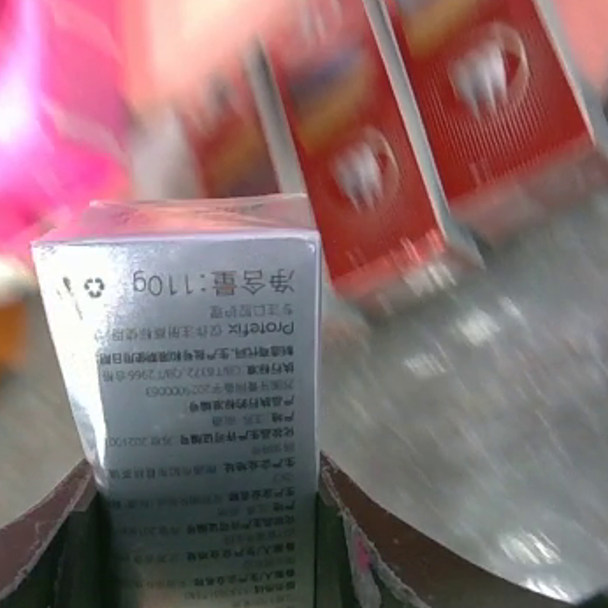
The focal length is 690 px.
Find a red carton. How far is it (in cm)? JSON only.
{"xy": [517, 130], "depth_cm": 25.5}
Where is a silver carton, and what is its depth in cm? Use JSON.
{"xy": [181, 304], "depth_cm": 10.7}
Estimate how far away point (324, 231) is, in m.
0.311
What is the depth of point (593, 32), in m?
0.278
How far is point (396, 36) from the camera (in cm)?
29.6
